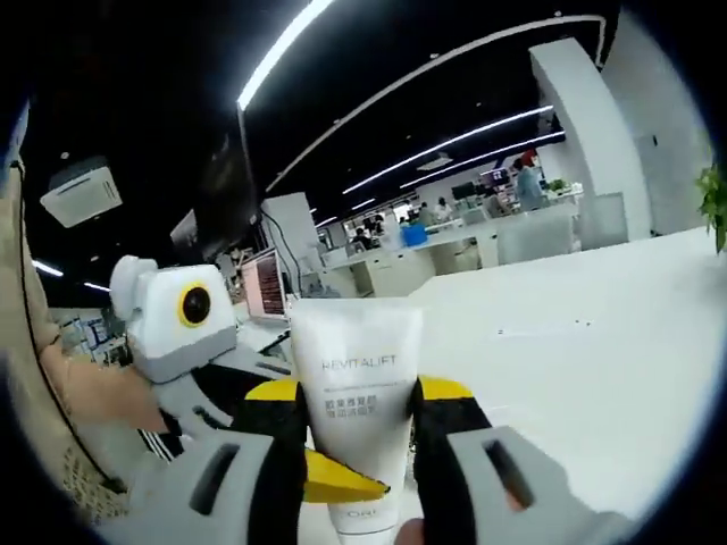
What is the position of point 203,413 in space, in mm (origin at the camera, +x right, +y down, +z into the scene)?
(-84, 76, 90)

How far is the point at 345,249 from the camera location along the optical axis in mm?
4050

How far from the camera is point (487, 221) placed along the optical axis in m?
2.873

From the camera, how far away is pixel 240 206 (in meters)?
0.523

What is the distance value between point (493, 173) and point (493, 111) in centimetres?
130.0

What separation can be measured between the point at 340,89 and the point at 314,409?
2897 mm

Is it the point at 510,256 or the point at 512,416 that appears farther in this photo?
the point at 510,256

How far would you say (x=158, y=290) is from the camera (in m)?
0.098

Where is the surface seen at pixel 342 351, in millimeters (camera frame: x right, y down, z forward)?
(-7, 31, 89)

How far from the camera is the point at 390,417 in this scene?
0.091 meters

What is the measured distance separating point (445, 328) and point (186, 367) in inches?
24.74

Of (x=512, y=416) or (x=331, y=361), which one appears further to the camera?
(x=512, y=416)

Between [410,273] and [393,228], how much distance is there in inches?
24.98

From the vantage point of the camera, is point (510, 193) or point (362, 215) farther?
point (362, 215)

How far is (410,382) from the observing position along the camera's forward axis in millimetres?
95

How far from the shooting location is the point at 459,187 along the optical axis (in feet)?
16.252

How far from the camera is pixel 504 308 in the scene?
0.588 m

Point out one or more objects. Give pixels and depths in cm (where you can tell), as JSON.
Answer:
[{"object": "white bench", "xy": [591, 341]}, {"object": "upright white tube", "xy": [357, 397], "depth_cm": 8.8}]
